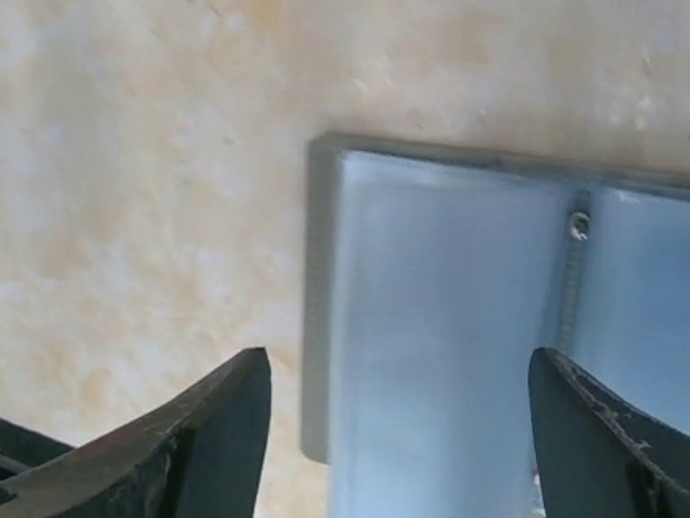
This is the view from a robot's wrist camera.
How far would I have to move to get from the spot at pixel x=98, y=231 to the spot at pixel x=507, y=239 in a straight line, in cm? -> About 16.2 centimeters, straight-line.
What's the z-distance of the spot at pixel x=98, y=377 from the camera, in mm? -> 285 millimeters, roughly.
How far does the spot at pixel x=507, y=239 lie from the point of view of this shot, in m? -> The spot at pixel x=507, y=239 sits about 0.168 meters away.
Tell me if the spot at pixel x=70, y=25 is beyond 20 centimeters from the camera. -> yes
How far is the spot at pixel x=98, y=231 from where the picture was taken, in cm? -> The depth is 26.7 centimeters.
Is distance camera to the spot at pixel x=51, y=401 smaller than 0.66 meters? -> yes
